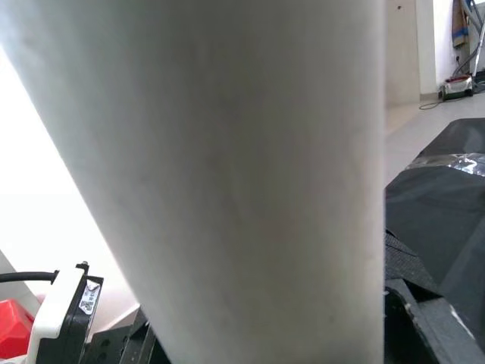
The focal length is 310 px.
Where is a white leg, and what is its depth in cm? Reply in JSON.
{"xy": [250, 182], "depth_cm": 4.5}
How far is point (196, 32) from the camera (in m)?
0.04
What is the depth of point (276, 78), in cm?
4.0
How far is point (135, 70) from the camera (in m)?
0.04
